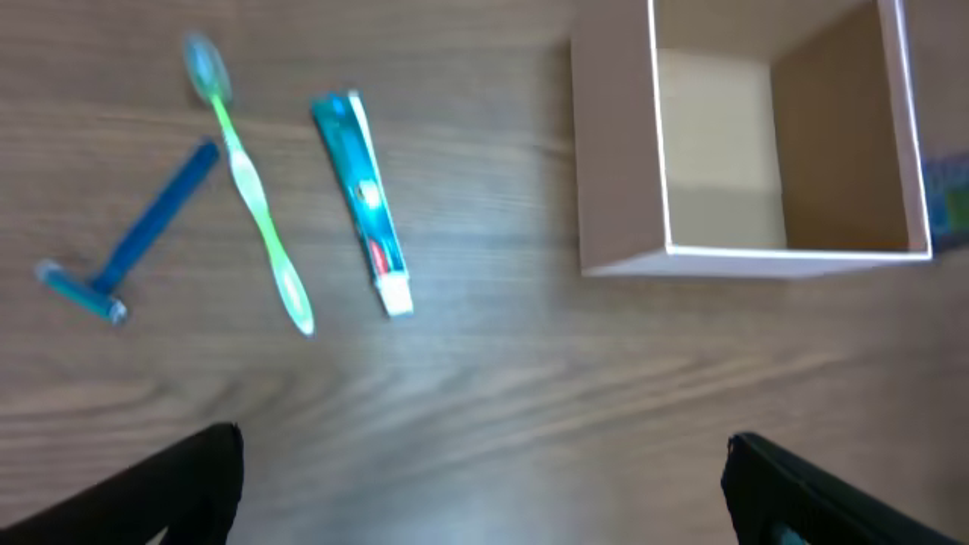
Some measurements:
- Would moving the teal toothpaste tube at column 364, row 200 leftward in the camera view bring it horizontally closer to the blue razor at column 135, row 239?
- Yes.
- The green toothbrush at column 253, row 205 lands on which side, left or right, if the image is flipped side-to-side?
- Right.
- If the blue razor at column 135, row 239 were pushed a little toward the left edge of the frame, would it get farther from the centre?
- Yes.
